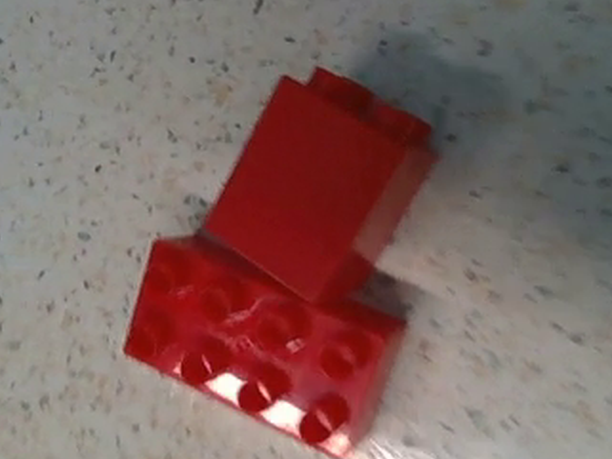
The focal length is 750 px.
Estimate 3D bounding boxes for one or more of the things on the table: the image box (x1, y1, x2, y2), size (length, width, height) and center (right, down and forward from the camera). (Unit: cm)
1. red toy brick: [204, 69, 435, 303]; [4.3, 3.4, 3.1]; [0.7, -1.0, 16.9] cm

